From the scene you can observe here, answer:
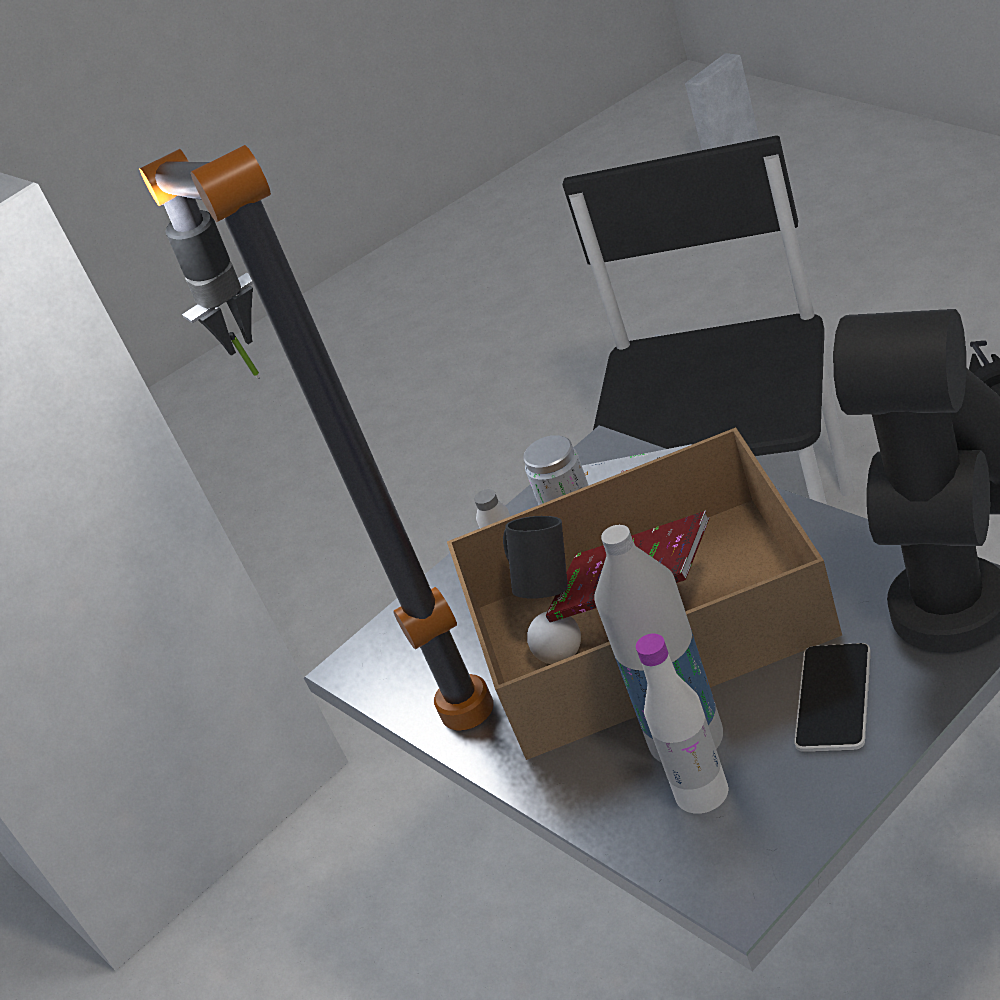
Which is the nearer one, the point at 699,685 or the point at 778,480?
the point at 699,685

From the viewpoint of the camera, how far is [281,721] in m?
3.084

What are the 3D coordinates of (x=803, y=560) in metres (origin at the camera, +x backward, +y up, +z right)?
(-1.893, -0.072, 0.363)

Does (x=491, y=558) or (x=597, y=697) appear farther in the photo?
(x=491, y=558)

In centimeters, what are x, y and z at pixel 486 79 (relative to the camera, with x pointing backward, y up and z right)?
(-502.0, 133.3, -4.3)

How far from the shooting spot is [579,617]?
2.026 meters

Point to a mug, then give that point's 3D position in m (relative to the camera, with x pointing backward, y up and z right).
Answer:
(536, 556), at (-1.916, -0.068, 0.044)

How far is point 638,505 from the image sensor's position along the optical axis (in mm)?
2066

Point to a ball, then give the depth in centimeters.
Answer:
(553, 638), 192.8 centimeters

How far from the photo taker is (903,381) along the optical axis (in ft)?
5.161

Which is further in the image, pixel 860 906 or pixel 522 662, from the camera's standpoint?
pixel 860 906

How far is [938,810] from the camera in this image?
8.850ft

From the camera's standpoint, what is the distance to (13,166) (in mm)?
4313

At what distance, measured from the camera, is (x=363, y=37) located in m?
4.736

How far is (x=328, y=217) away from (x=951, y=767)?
9.329 feet

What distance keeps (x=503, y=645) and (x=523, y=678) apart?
9.30 inches

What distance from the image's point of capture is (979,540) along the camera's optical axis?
1.700 meters

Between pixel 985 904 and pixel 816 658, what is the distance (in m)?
0.928

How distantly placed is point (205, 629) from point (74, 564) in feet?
1.023
